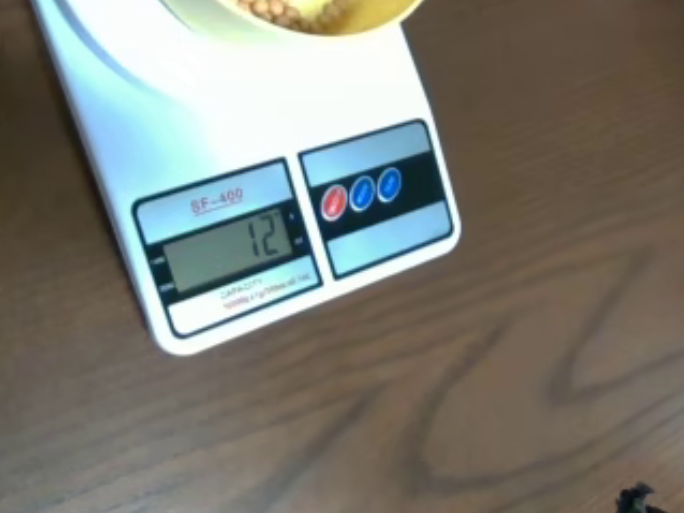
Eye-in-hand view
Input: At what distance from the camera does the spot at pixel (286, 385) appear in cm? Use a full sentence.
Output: The range from the camera to the spot at pixel (286, 385) is 29.6 cm.
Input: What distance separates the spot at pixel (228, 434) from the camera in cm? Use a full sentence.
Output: The distance from the camera to the spot at pixel (228, 434) is 28.1 cm.
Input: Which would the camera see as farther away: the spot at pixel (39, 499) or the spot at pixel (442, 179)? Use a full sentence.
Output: Between the spot at pixel (442, 179) and the spot at pixel (39, 499), the one that lies farther from the camera is the spot at pixel (442, 179).
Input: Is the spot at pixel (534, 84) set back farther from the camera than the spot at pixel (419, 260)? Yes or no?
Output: Yes
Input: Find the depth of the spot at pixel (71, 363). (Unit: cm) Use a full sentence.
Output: Seen from the camera, the spot at pixel (71, 363) lies at a depth of 25.7 cm.
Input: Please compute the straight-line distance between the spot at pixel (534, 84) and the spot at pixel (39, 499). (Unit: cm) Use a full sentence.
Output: Measured in 3D, the distance from the spot at pixel (534, 84) to the spot at pixel (39, 499) is 31.5 cm.
